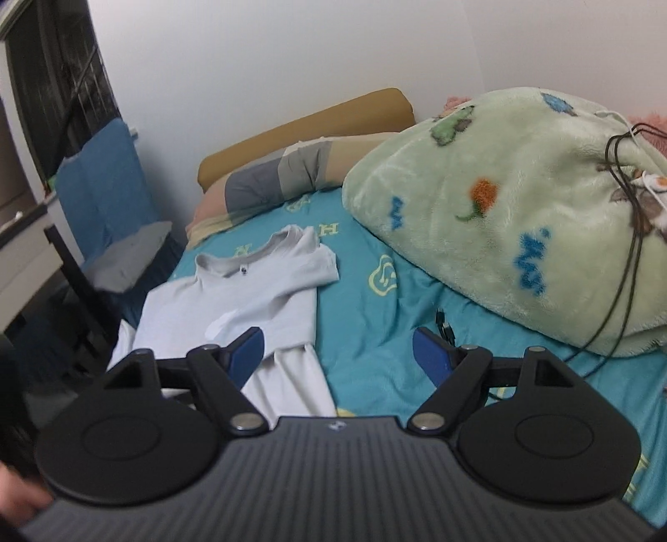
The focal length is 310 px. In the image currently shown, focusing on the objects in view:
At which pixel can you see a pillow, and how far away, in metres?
[284, 179], 0.803 metres

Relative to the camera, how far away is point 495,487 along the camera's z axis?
0.036m

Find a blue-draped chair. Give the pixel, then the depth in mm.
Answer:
(104,200), 1049 mm

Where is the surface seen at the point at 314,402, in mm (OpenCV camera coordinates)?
(-26, 145, 290)

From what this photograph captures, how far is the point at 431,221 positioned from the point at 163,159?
1.241 meters

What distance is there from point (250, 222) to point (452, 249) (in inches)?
23.04

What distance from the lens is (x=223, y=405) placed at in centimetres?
6.2

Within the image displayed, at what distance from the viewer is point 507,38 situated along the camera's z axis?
70.9 centimetres

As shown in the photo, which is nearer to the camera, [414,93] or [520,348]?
[520,348]

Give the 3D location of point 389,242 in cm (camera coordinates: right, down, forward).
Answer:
(7.9, -2.7, 49.5)

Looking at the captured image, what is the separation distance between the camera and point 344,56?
0.981 m

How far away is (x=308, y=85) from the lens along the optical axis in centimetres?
103.8

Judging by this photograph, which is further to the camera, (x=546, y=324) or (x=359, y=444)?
(x=546, y=324)

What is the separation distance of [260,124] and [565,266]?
3.768 feet

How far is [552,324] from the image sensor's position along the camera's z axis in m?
0.243

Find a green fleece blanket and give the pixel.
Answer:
(521, 217)

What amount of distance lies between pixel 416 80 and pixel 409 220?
0.894 m

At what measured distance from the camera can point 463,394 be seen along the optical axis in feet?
0.218

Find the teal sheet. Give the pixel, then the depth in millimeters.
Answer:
[375,334], 360 millimeters

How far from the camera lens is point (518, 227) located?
0.272 meters

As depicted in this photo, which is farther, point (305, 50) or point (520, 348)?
point (305, 50)
